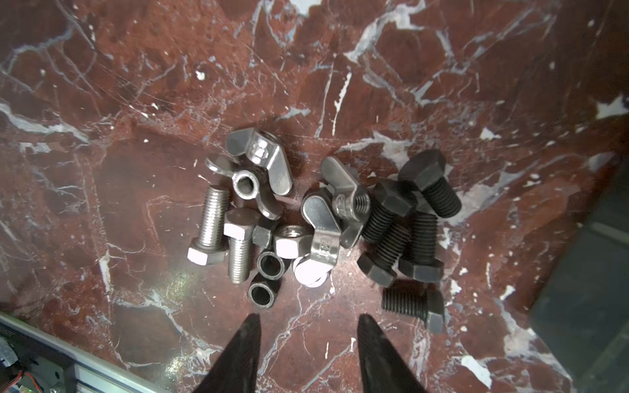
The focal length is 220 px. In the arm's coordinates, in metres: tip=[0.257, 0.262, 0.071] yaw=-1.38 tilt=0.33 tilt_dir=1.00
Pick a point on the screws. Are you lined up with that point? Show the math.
Screws: at (209, 220)
Going straight down, the gripper lands at: (325, 268)
Offset right in the picture ≈ -0.080 m
Offset up in the picture ≈ 0.022 m
Picture right, in the arm's axes = (cos(yaw), sin(yaw)) = (cos(-1.38), sin(-1.38)) = (0.190, -0.982)
Picture up, in the arm's axes = (-sin(yaw), cos(yaw)) = (0.982, 0.190)
Move = offset right × picture right + offset up × picture up = -0.080 × (0.190, -0.982) + 0.022 × (0.982, 0.190) = (0.006, 0.083) m
Goal = tip + move = (0.257, 0.262) + (0.006, 0.083) = (0.263, 0.345) m
Distance to move = √(0.006² + 0.083²) = 0.083 m
Lined up (within 0.02 m)? 0.083 ≥ 0.02, so no
